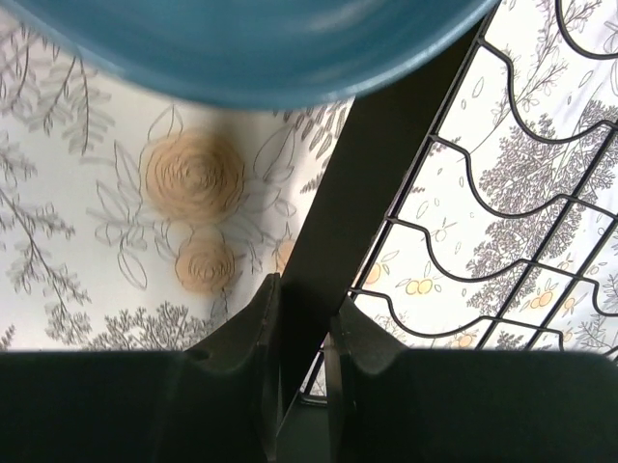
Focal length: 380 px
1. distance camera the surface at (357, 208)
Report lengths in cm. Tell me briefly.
The depth at the surface at (357, 208) is 10.3 cm.
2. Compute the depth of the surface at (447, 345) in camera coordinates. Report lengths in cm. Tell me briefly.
The depth of the surface at (447, 345) is 23.9 cm.
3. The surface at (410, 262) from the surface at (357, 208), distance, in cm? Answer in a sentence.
The actual distance between the surface at (410, 262) and the surface at (357, 208) is close to 10.8 cm.
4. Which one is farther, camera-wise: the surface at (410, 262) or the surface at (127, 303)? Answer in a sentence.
Between the surface at (127, 303) and the surface at (410, 262), the one that lies farther from the camera is the surface at (410, 262).
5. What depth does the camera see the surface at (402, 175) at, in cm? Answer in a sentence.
The surface at (402, 175) appears at a camera distance of 9.7 cm.
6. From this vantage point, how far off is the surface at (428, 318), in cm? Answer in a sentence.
The z-distance from the camera to the surface at (428, 318) is 22.3 cm.
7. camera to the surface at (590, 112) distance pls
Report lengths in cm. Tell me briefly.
The depth of the surface at (590, 112) is 18.9 cm.
